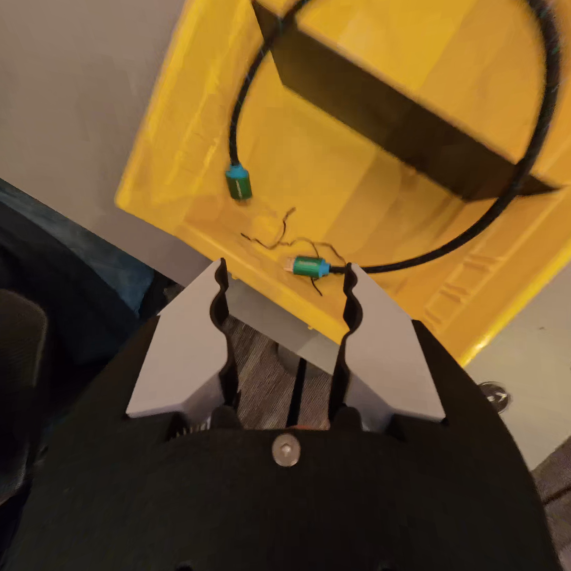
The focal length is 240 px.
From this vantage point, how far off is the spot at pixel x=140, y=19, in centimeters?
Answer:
21.4
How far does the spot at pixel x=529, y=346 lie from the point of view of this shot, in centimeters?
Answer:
21.3
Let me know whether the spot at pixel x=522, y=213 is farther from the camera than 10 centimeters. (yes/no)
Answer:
yes
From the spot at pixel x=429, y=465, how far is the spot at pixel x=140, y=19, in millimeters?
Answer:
357
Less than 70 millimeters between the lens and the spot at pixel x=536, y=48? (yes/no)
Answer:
no
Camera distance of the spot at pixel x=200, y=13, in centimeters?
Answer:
11.7
